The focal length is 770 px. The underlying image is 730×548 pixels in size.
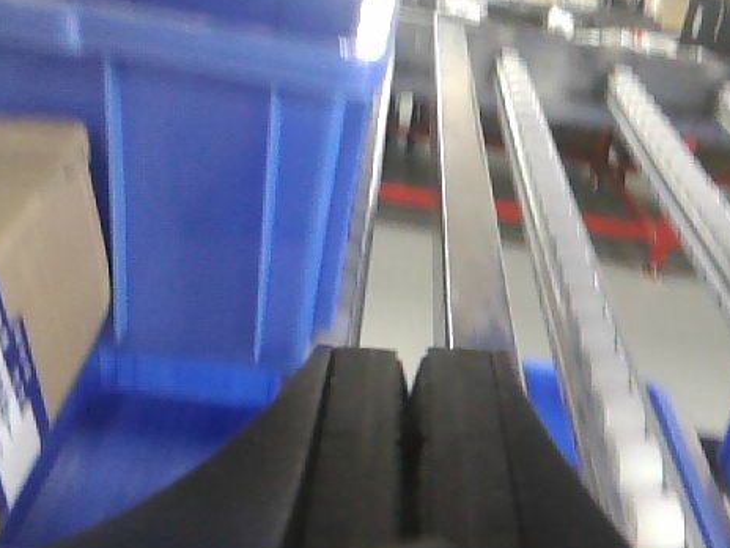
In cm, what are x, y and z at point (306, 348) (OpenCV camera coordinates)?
(-2.9, 3.7, 39.2)

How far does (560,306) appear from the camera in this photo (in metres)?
0.531

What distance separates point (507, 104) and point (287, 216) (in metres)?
0.558

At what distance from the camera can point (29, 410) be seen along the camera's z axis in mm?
308

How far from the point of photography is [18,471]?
0.990 feet

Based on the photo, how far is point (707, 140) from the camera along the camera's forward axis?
0.959m

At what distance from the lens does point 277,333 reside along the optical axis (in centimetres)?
38.7

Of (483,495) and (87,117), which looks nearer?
(483,495)

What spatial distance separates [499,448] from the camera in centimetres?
9.2

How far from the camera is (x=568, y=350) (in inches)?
19.31

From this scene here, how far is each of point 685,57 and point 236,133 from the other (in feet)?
2.435

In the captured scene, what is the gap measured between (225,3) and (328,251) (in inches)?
16.42

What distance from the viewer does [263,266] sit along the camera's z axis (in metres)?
0.364

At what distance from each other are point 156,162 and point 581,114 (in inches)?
29.21

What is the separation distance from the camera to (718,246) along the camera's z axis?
65.2 centimetres

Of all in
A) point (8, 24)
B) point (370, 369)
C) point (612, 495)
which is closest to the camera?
point (370, 369)

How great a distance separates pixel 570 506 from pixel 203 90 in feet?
0.856

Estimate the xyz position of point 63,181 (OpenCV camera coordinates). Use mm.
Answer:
(-117, -36, 308)

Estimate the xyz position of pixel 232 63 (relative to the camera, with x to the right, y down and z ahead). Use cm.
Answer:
(-5.1, -8.1, 29.9)

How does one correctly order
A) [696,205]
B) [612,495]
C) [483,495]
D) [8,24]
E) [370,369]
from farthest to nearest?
[696,205], [612,495], [8,24], [370,369], [483,495]

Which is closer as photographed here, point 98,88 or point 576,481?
point 576,481

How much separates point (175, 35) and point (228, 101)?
32 millimetres

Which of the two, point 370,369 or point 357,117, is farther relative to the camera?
point 357,117
